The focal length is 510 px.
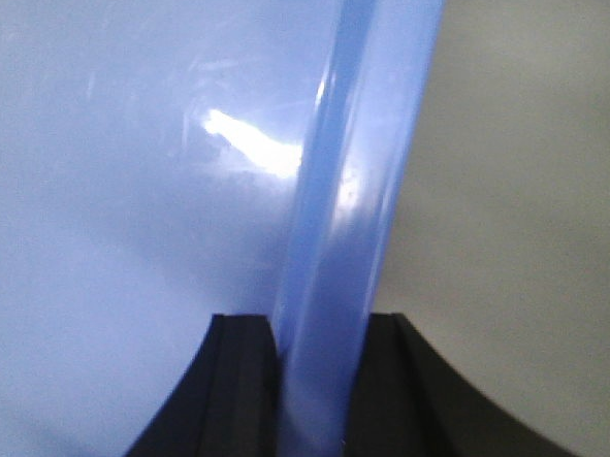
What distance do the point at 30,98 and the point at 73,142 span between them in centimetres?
2.0

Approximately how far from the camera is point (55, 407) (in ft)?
0.582

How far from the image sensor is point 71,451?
18.0cm

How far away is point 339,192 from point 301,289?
28mm

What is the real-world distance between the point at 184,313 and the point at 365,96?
0.101 m

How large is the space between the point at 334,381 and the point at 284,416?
0.013 metres

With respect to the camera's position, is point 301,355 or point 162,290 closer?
point 301,355

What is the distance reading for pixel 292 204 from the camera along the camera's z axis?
15.6 cm

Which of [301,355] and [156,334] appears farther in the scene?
[156,334]

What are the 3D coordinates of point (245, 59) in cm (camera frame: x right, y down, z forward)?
(-1.8, -5.1, 15.3)

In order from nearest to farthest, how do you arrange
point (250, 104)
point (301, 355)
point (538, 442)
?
point (538, 442) < point (301, 355) < point (250, 104)

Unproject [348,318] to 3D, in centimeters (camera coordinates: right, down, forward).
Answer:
(0.8, 1.7, 9.7)

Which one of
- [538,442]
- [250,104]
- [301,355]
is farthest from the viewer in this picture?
[250,104]

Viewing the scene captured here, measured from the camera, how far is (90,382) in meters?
0.174

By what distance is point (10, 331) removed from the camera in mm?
176

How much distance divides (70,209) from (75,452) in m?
0.084

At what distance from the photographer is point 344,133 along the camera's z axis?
0.116 meters

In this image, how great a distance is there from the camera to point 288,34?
0.493ft

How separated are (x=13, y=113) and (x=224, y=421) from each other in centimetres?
13.9

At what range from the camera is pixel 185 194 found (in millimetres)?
163

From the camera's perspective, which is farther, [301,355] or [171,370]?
[171,370]

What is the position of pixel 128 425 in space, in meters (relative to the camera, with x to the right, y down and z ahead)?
(-0.060, 0.066, 0.175)

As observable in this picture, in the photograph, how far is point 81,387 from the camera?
17.4 centimetres
